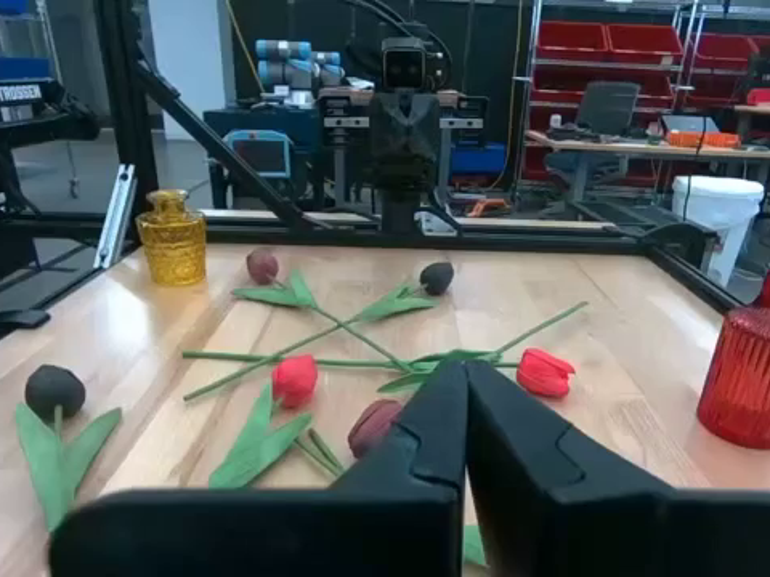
1. To narrow the gap between the maroon tulip located at x=376, y=419 and the leaf located at x=37, y=439 by nudging only the leaf located at x=37, y=439, which side of the leaf located at x=37, y=439 do you touch, right or left, in the camera's view?
left
2. When the maroon tulip located at x=376, y=419 is spotted before the leaf located at x=37, y=439 during a straight side-to-side glance across the photo, toward which side, left or right, is the glance moving?
left
